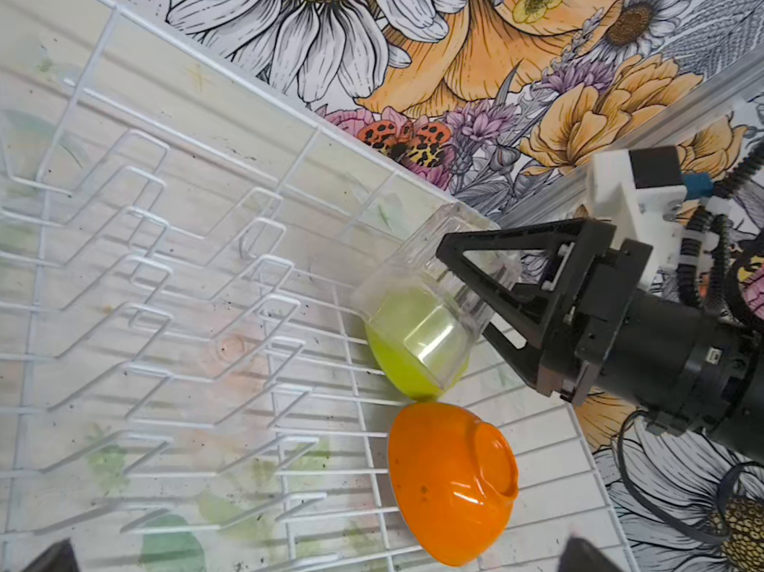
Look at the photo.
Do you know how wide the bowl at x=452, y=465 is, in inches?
Approx. 3.8 in
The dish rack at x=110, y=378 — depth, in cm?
Approx. 28.3 cm
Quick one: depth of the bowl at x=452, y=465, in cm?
Approx. 34.5 cm
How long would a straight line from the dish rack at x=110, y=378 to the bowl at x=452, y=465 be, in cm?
Approx. 23.4 cm
